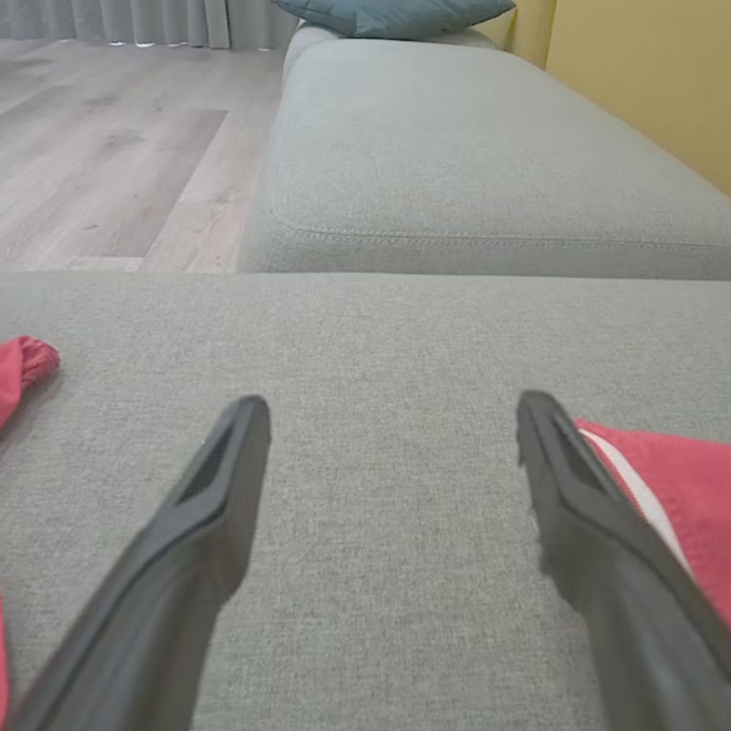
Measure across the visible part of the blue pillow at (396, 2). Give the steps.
Real size ≈ 65.1 cm
Endpoints: (272, 2), (512, 2)
Apparent size = 512 - 272 = 240 px
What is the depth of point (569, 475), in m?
0.086
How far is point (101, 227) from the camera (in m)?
1.358
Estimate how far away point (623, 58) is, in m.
1.105
